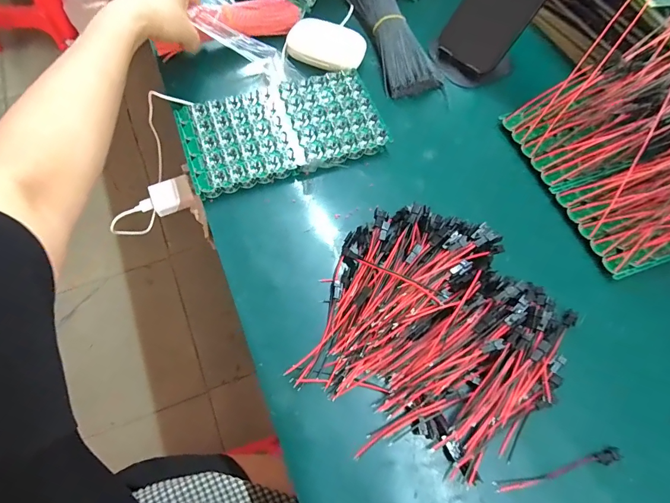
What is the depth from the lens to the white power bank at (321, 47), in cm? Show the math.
Edge pixels: (287, 34), (364, 57)
Physical span parallel to the image plane ≈ 9.6 cm
Span in the image = √((364 − 287)² + (57 − 34)²) = 80 px
Focal length ≈ 390 px
Distance from the camera = focal length × physical span ÷ span in the image = 390 × 9.6 ÷ 80 = 46.8 cm
